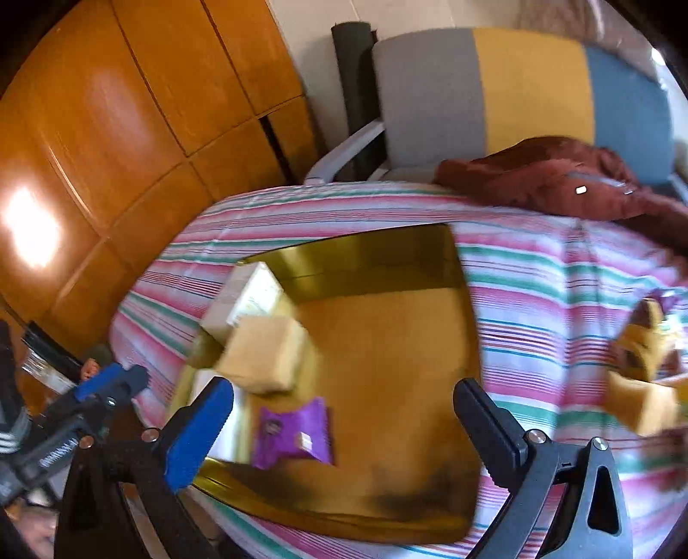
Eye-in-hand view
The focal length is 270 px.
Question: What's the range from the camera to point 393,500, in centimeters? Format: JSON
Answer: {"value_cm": 15.2}

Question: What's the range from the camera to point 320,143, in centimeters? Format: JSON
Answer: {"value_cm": 120.7}

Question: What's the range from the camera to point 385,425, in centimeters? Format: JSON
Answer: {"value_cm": 19.3}

